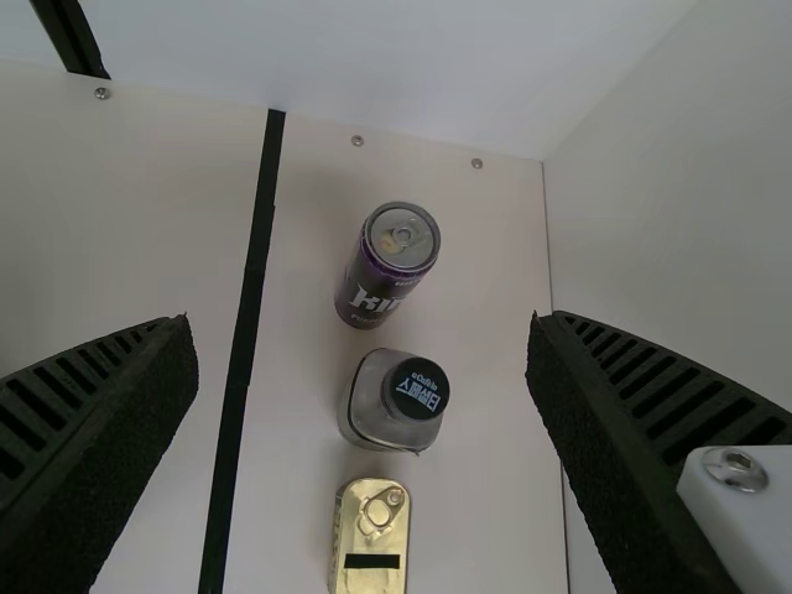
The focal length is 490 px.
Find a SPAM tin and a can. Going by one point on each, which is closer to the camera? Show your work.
SPAM tin: pixel (370, 538), depth ~ 37.0 cm
Can: pixel (386, 266), depth ~ 33.2 cm
Compare the depths: 33.2 < 37.0
Closer to the camera: can
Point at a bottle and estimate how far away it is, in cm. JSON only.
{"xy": [394, 402], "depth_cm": 28.7}
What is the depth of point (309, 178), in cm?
50.5
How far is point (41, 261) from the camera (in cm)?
41.6
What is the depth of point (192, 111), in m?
0.496
